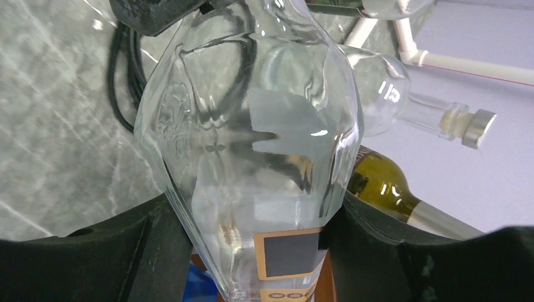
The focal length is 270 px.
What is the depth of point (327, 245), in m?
0.109
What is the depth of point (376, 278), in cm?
6.9
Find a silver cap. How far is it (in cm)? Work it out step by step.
Location: (484, 116)
Endpoints: (467, 146), (487, 110)
Span in the image = √((487 − 467)² + (146 − 110)²) = 41 px
Real span ≈ 3.2 cm
Distance = focal length × real span ÷ span in the image = 270 × 3.2 ÷ 41 = 21.1 cm
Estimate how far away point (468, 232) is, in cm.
20.7
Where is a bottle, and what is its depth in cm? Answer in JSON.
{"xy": [377, 184], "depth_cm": 24.2}
